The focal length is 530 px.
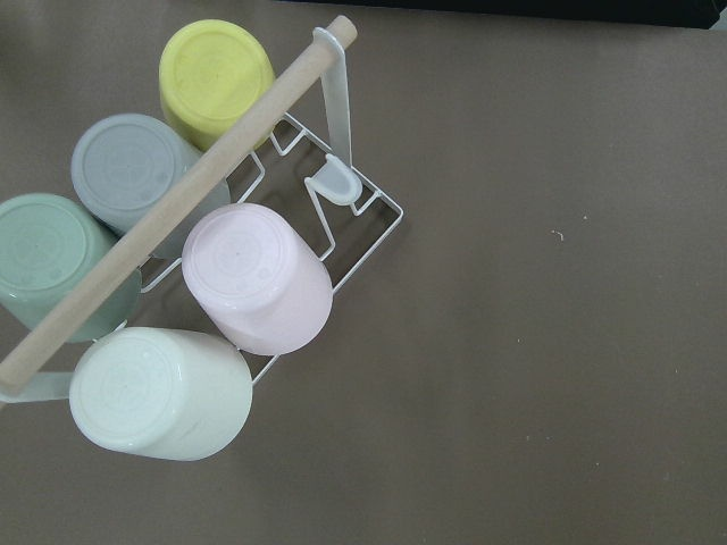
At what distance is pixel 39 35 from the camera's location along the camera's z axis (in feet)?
1.460

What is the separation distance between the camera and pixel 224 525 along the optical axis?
386 millimetres

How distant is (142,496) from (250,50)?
0.319 meters

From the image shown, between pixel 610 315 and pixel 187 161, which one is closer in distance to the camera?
pixel 187 161

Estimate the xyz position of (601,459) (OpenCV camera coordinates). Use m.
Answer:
(0.180, 0.139, 0.400)

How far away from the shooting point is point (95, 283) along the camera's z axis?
9.36 inches

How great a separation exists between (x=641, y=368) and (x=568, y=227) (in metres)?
0.123

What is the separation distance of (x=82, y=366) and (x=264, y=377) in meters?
0.170

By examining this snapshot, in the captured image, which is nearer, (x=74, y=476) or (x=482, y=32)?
(x=74, y=476)

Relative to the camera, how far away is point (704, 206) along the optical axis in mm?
434

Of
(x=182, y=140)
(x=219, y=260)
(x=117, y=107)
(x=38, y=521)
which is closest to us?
(x=219, y=260)

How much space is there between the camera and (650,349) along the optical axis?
414 mm

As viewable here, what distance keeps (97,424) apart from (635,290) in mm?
388

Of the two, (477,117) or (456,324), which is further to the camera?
(477,117)

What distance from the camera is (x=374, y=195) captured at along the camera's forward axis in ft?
1.392

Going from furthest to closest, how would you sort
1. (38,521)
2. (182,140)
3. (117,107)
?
(117,107) → (38,521) → (182,140)

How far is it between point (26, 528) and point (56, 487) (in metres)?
0.034

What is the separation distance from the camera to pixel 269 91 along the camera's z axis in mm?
256

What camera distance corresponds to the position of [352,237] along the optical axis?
16.68 inches

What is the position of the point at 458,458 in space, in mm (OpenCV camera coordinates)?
(71, 137, 397)

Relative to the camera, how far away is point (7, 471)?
38.7 cm

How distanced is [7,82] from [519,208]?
0.437m

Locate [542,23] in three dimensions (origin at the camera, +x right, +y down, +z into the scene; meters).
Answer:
(0.155, -0.220, 0.460)
